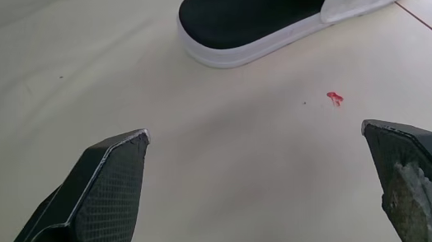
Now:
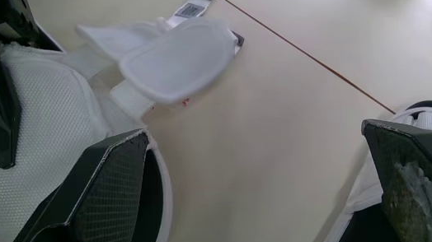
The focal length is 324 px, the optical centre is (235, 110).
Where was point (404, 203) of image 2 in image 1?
on the gripper
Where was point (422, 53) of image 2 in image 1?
out of view
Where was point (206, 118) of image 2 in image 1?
hidden
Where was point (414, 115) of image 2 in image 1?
out of view
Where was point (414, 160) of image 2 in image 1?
on the gripper
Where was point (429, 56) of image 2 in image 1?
out of view
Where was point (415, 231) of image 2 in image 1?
on the gripper
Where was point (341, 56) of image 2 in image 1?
out of view
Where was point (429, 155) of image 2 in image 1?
on the gripper
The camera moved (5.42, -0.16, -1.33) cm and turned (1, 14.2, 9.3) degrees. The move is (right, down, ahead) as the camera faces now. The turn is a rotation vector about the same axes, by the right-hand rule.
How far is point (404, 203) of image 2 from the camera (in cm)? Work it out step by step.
Same point in image 1: it moves with the camera, so can't triangulate
Depth by eye ≈ 7.9 cm
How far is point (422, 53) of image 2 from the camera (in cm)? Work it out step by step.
Same point in image 1: out of view, so can't triangulate
Depth by eye ≈ 33.8 cm
